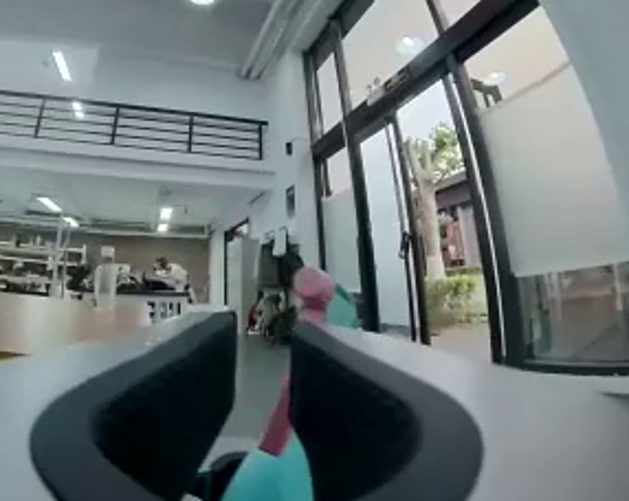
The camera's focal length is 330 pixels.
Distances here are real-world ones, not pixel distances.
Query: What's the as-the-crow-flies distance from the point at (40, 150) to the point at (236, 34)?
Result: Measured in 3D, the distance from the point at (40, 150) to the point at (236, 34) is 3.38 meters.
Query: From the camera's point of view, which is nearer: the point at (185, 99) or the point at (40, 150)?
Result: When the point at (185, 99) and the point at (40, 150) are compared by distance to the camera, the closer is the point at (40, 150).
Query: Give me the depth of the point at (539, 343).
Result: From where the picture was taken, the point at (539, 343) is about 2.09 meters away.
Query: Can you estimate how far the point at (539, 343) is from the point at (260, 93)?
Result: The vector from the point at (260, 93) to the point at (539, 343) has a length of 4.75 meters.
Query: Find the real distance, not the image one, between the point at (36, 9) and the point at (185, 99).
Result: The Euclidean distance from the point at (36, 9) to the point at (185, 99) measures 2.76 meters.
Query: Going by depth from the camera, is the point at (36, 9) the nearer one relative to the point at (29, 207)?
Result: Yes
Query: What's the distance to the point at (260, 93) from the camera position?
Result: From the lens, the point at (260, 93) is about 4.80 meters away.
